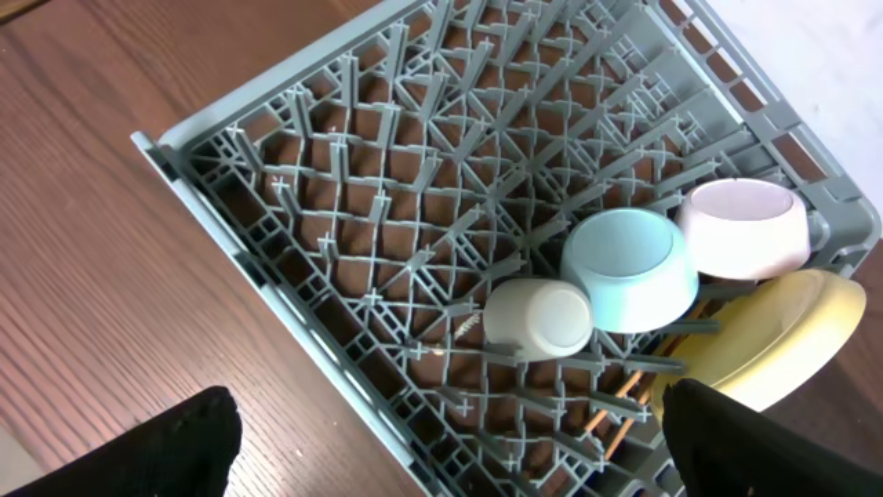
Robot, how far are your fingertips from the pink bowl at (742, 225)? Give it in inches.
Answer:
15.7 in
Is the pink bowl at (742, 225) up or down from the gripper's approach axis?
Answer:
down
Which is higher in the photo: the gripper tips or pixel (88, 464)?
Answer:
the gripper tips
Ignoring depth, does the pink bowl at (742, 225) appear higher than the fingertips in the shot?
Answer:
yes
